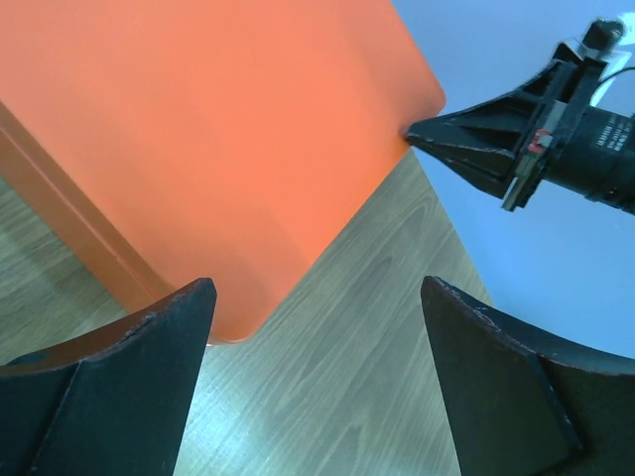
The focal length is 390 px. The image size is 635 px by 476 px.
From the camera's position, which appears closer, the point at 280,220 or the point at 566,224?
the point at 280,220

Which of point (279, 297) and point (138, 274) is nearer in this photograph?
point (138, 274)

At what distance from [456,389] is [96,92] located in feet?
0.569

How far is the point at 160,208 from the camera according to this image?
0.533ft

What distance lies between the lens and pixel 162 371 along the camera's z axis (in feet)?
0.337

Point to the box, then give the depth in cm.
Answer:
(198, 150), 18.1 cm

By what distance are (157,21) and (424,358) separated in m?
0.348

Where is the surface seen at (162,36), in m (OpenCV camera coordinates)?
(-0.076, -0.098, 0.183)

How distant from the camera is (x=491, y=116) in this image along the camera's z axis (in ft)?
0.944

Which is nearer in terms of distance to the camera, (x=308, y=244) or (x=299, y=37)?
(x=308, y=244)

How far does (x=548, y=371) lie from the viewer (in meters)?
0.067

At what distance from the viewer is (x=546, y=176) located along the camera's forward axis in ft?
0.911

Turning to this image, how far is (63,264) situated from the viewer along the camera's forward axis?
0.197 meters

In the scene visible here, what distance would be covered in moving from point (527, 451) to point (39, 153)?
181 millimetres

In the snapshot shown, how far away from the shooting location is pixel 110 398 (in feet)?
0.258

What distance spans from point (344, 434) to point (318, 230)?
0.175 m

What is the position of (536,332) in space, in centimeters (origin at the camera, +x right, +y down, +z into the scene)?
(5.1, 2.2, 9.0)

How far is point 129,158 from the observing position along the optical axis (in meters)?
0.159
